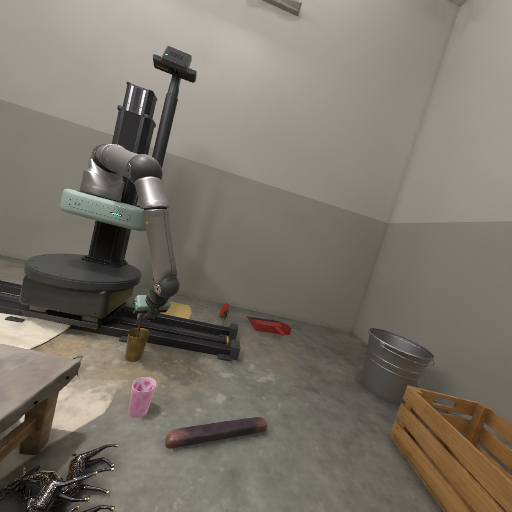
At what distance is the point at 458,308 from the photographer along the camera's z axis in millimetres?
1176

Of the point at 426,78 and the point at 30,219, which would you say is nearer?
the point at 30,219

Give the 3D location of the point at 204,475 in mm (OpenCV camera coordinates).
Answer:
(-121, 515, 534)

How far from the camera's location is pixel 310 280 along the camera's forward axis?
1.812 metres

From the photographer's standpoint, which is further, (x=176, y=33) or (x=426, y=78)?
(x=426, y=78)

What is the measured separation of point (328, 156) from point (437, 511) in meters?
1.798

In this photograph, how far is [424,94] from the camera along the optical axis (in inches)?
68.55

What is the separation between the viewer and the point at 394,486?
0.640m

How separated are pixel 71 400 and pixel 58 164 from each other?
59.70 inches

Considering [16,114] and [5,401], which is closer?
[5,401]

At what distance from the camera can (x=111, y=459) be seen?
20.24 inches

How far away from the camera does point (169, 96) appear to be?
1015 millimetres

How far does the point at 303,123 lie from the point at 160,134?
1074 mm

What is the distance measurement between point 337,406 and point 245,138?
1643mm

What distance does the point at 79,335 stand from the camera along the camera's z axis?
35.78 inches

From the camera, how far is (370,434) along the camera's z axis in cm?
81.2

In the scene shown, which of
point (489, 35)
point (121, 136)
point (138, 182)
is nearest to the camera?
point (138, 182)

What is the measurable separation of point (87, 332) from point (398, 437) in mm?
1236

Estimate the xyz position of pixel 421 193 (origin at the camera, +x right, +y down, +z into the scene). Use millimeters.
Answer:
(1160, -438, 1597)

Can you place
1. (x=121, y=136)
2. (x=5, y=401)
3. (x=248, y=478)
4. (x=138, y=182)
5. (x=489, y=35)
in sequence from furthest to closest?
(x=489, y=35)
(x=121, y=136)
(x=138, y=182)
(x=248, y=478)
(x=5, y=401)

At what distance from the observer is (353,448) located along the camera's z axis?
731mm

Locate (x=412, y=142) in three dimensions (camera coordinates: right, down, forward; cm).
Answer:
(122.1, -88.6, 177.8)

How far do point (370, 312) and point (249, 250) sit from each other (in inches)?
41.91
